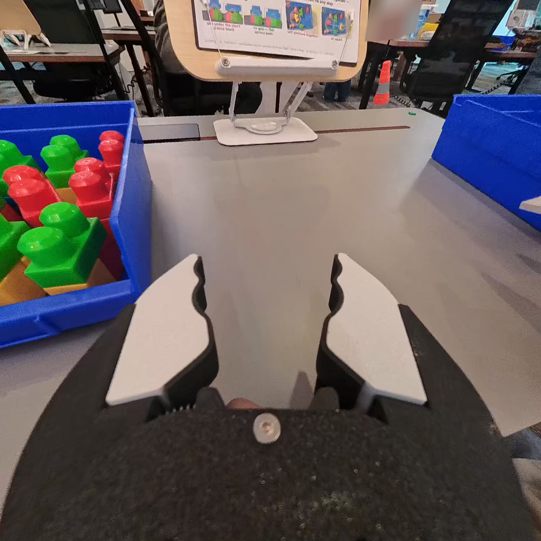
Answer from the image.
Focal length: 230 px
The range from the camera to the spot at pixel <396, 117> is 65 centimetres.
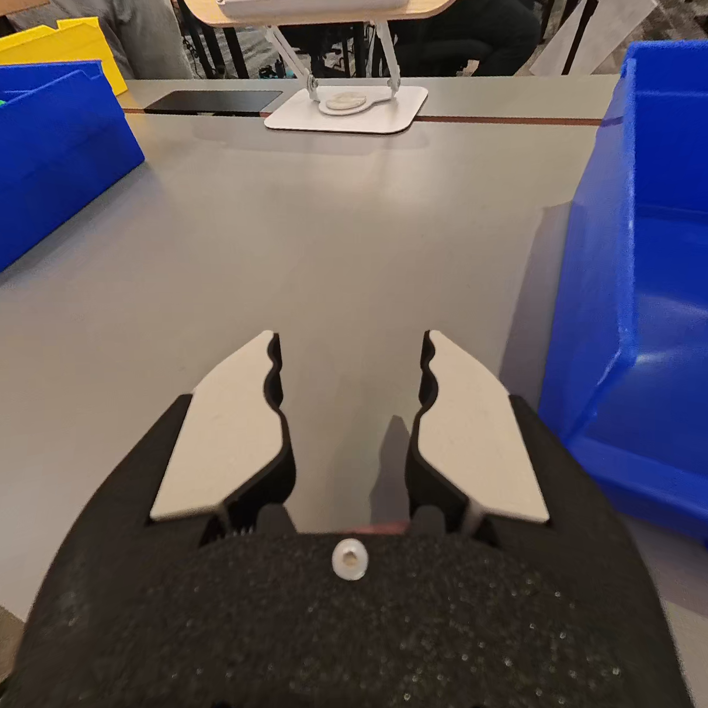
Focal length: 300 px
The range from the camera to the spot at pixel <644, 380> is 18 centimetres.
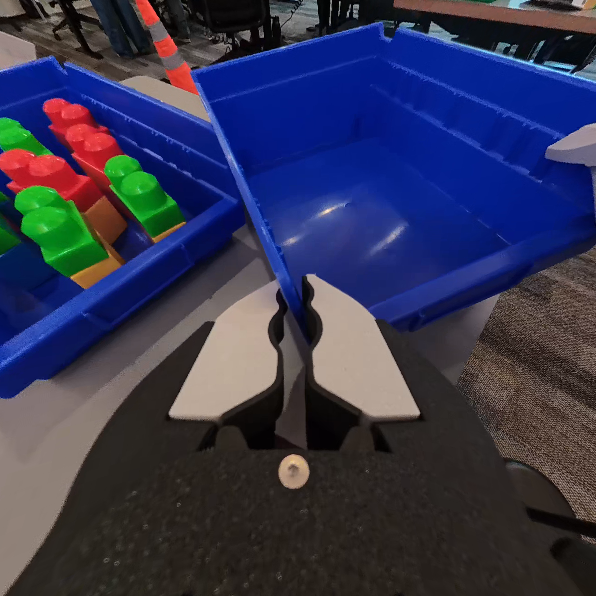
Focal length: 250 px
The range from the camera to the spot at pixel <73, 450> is 16 centimetres.
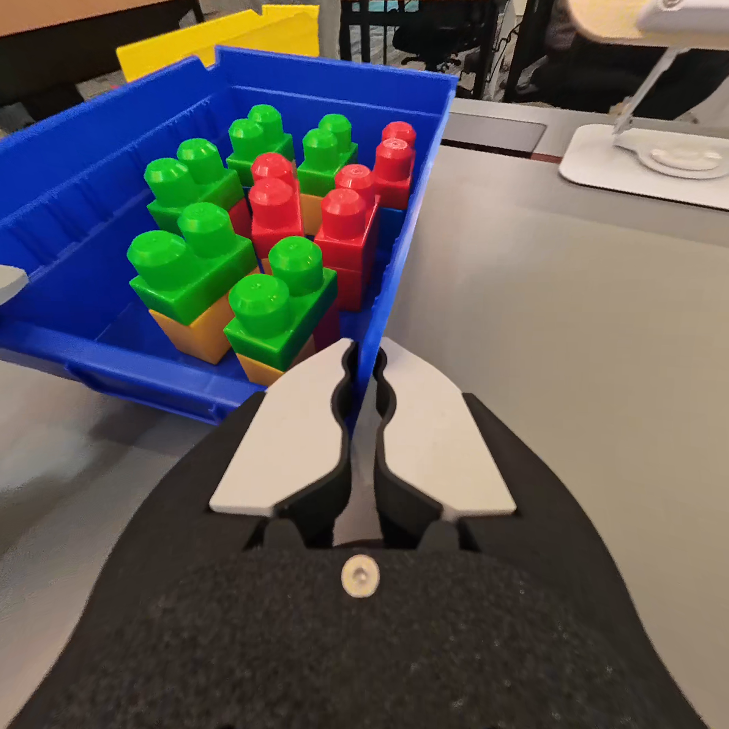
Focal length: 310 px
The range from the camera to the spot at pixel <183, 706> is 4 centimetres.
